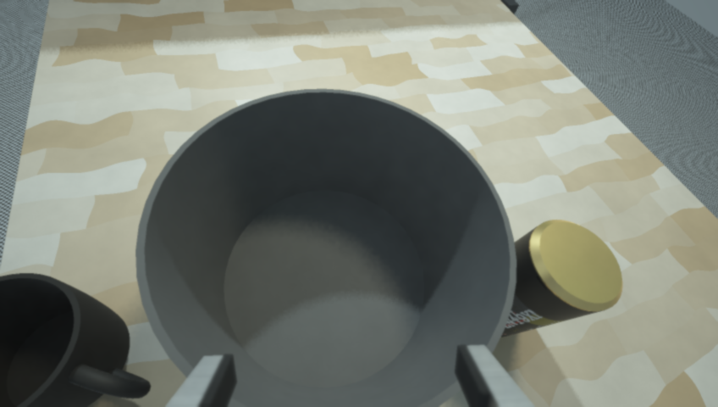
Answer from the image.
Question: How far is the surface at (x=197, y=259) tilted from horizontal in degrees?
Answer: Roughly 82 deg.

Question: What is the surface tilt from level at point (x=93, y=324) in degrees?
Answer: Roughly 89 deg.

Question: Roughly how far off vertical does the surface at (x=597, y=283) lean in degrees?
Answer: Roughly 90 deg.

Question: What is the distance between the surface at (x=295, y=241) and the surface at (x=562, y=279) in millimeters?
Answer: Roughly 226 mm.

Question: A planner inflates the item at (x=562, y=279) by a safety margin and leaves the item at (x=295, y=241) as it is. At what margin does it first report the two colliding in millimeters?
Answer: Roughly 17 mm.

